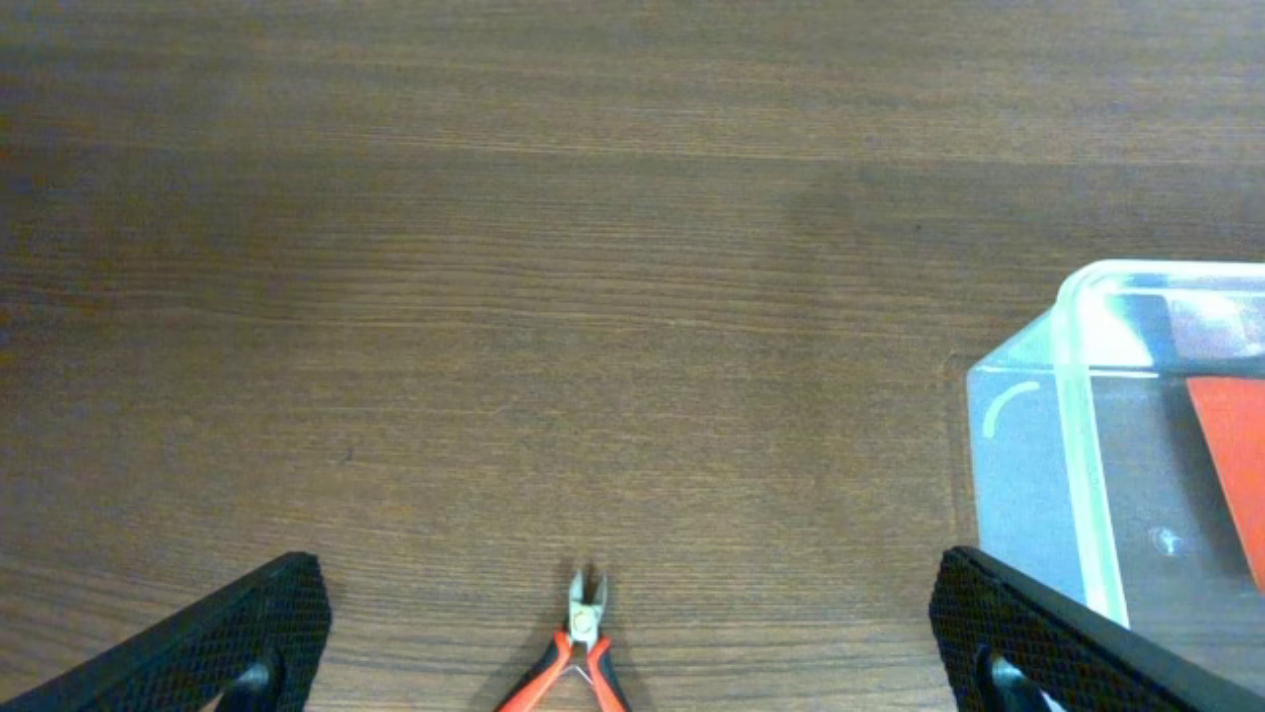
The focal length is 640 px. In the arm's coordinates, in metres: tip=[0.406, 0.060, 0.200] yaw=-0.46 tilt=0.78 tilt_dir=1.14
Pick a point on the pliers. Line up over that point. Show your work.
Pliers: pixel (556, 663)
Spot straight below the gripper: (643, 577)
Error right in the picture ≈ -0.037 m
Error up in the picture ≈ -0.035 m
Picture right, in the arm's axes = (cos(yaw), sin(yaw)) = (cos(-0.46), sin(-0.46)) = (0.896, -0.444)
Picture up, in the arm's axes = (-sin(yaw), cos(yaw)) = (0.444, 0.896)
Move = error right · picture right + error up · picture up = -0.037 · (0.896, -0.444) + (-0.035) · (0.444, 0.896) = (-0.049, -0.015) m
Target = tip + move = (0.406, 0.060) + (-0.049, -0.015) = (0.357, 0.045) m
Length of the move = √((-0.049)² + (-0.015)²) = 0.051 m
Already lined up (within 0.02 m)? 0.051 ≥ 0.02, so no
